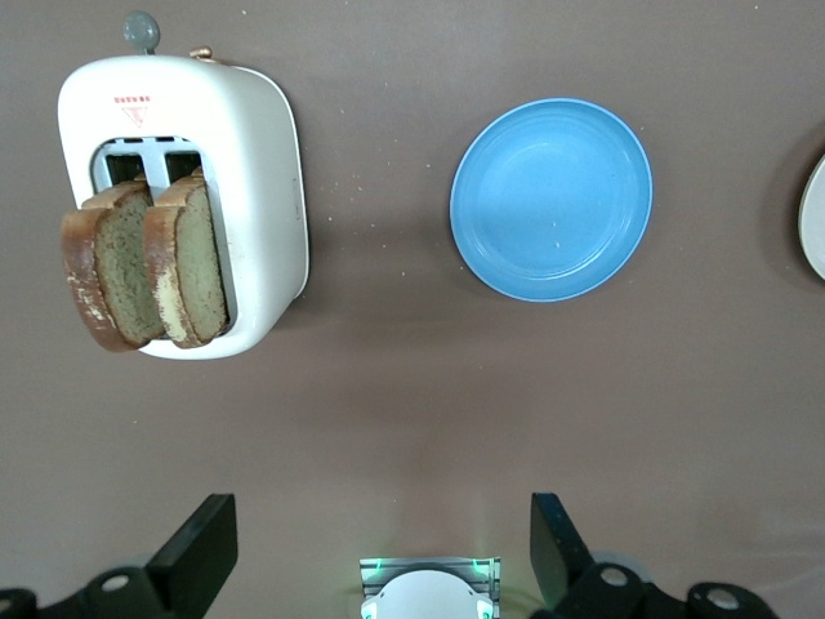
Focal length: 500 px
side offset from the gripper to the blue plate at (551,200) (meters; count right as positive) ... 0.15
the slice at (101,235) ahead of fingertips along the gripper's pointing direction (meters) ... 0.15
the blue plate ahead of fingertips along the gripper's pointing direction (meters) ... 0.36
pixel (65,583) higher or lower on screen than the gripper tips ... lower
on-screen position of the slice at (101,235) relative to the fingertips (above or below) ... above
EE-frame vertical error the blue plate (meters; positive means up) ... 0.15
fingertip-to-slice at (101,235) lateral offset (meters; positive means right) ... -0.18
